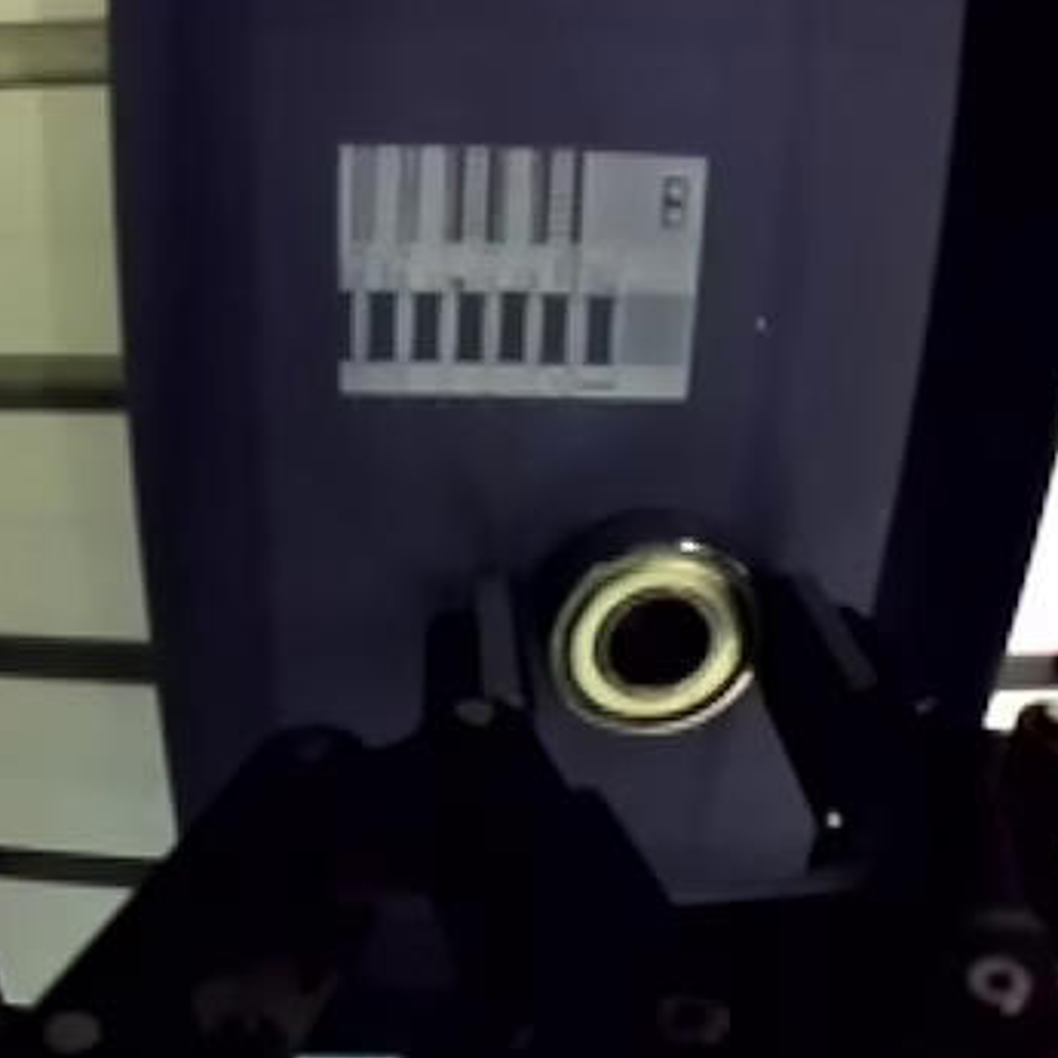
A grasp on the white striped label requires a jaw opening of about 5.0 cm.
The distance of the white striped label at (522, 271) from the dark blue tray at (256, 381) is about 4.0 cm.
